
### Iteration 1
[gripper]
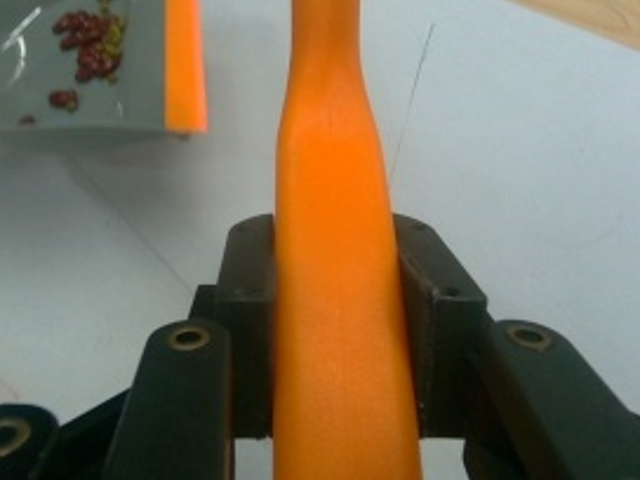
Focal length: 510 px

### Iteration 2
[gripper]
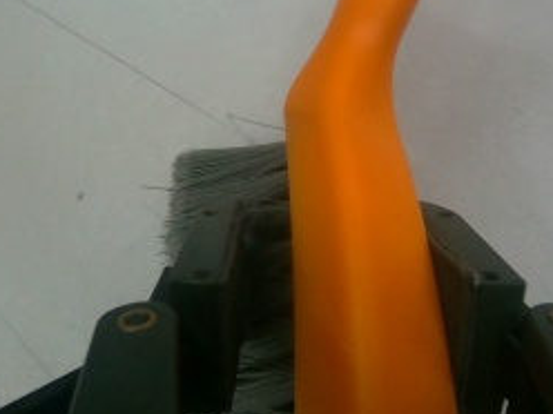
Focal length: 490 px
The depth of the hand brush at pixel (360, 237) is 8 centimetres.
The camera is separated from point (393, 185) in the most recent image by 9 centimetres.
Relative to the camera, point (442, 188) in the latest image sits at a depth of 13 centimetres.
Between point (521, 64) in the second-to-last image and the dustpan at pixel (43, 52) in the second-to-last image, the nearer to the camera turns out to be the dustpan at pixel (43, 52) in the second-to-last image.
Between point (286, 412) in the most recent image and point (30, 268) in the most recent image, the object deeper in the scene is point (30, 268) in the most recent image.
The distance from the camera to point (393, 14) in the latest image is 11 centimetres.
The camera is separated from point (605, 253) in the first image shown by 24 centimetres.
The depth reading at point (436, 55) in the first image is 33 centimetres.
